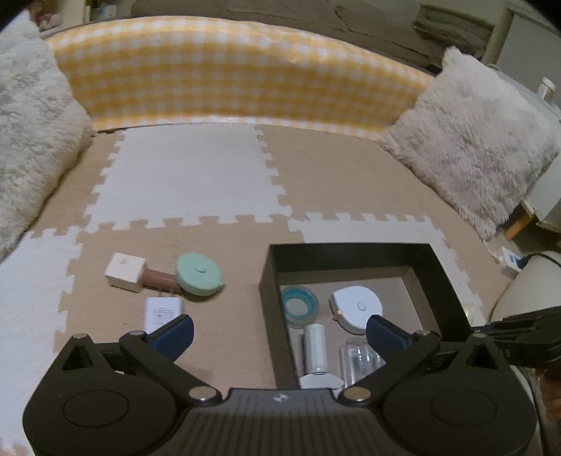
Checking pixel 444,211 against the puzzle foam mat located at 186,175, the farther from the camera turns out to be pixel 444,211.
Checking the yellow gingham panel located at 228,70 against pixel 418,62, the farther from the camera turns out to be pixel 418,62.
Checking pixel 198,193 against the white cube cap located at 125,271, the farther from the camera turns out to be pixel 198,193.
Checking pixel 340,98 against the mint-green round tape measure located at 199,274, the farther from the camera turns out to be pixel 340,98.
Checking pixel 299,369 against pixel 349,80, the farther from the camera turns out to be pixel 349,80.
